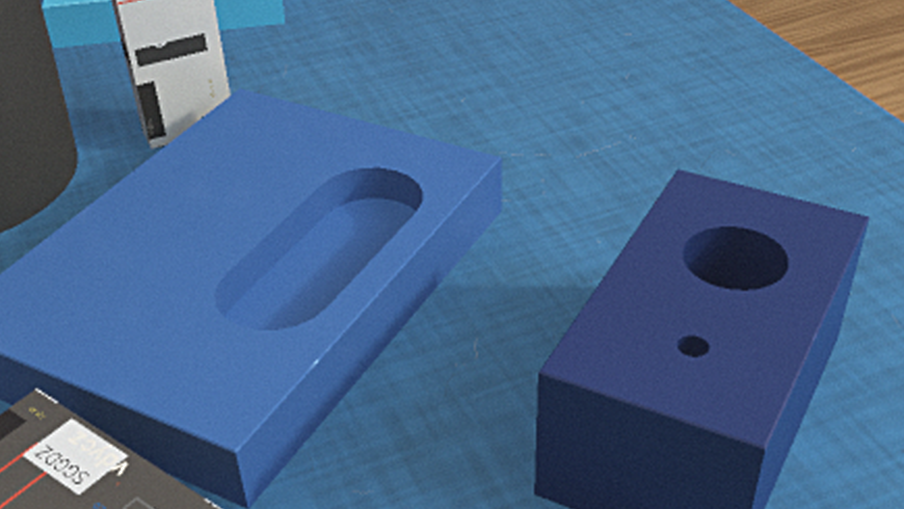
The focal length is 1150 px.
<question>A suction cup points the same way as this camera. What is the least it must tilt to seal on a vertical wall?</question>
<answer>about 38 deg</answer>
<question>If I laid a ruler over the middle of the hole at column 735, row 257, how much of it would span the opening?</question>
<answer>about 0.028 m</answer>
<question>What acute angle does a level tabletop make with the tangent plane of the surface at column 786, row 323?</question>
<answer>about 0 deg</answer>
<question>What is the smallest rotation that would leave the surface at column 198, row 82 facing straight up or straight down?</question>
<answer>about 90 deg</answer>
